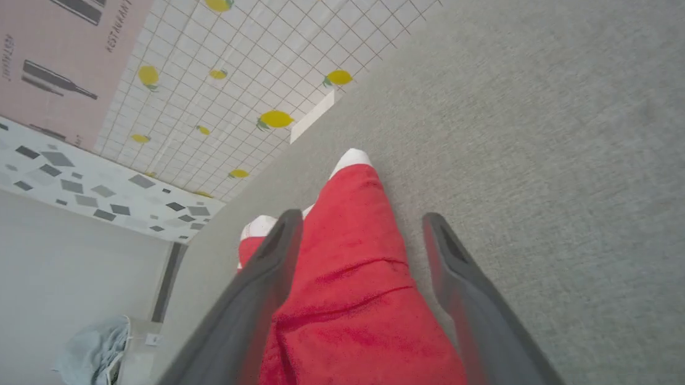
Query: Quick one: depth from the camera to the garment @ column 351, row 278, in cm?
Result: 16.7 cm
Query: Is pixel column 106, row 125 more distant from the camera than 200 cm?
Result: no
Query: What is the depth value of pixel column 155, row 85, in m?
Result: 0.907 m
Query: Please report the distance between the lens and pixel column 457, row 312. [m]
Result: 0.079 m
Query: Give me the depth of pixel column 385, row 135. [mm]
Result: 256 mm
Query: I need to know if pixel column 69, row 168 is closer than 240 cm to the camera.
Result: yes
